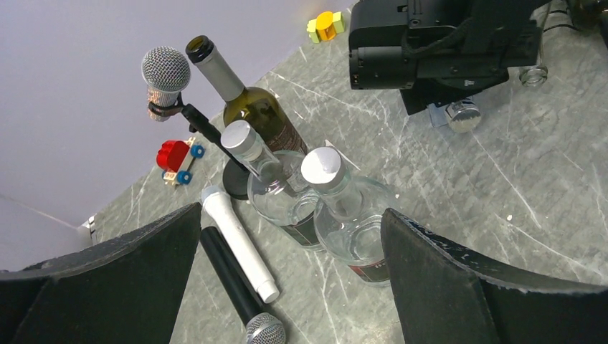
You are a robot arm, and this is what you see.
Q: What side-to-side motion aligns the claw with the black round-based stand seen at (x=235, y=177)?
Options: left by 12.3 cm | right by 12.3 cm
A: left by 12.3 cm
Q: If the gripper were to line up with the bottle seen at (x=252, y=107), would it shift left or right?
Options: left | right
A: left
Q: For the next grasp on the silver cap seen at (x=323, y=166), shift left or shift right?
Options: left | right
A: right
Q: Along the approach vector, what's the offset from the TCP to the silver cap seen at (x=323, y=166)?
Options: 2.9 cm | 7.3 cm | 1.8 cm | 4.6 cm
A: 7.3 cm
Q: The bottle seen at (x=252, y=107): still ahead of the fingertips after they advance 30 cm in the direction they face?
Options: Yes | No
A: No
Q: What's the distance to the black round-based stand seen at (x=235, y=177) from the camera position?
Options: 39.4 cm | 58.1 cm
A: 58.1 cm
